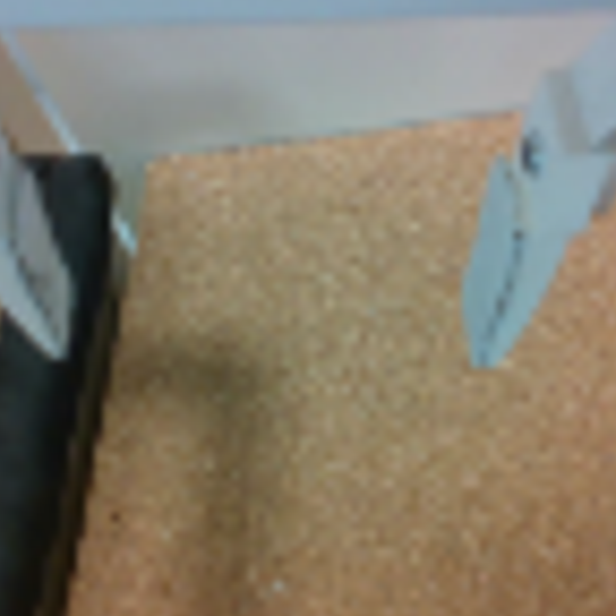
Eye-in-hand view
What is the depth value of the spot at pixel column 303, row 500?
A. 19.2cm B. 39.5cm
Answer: B
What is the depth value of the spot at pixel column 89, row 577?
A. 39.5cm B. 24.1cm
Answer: A
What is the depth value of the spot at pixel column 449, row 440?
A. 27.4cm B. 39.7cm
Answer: B
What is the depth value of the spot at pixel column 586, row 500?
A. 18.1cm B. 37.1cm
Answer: B
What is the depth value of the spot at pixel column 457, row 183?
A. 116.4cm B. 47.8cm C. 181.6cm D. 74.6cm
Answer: B
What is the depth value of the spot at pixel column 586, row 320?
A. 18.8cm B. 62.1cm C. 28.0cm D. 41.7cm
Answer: D
